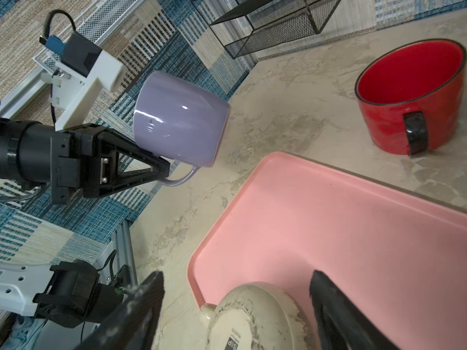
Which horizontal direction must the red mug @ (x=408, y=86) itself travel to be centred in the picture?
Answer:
left
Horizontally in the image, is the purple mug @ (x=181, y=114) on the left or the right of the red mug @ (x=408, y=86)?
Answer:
left
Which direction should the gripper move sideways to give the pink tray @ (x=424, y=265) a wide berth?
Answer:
left
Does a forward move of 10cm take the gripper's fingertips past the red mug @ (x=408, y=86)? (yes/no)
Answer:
no
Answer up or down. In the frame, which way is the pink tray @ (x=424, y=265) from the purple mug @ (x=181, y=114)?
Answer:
down
